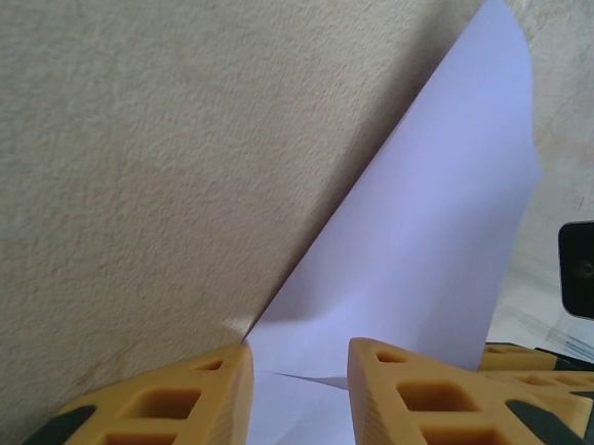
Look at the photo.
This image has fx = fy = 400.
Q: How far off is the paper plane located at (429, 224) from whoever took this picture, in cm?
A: 13 cm
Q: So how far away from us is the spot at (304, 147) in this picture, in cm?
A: 8 cm
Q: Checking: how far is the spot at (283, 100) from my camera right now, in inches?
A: 3 in
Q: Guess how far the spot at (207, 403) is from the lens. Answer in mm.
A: 65 mm
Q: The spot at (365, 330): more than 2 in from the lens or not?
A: yes
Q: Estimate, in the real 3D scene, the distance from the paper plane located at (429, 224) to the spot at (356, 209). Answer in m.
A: 0.04 m
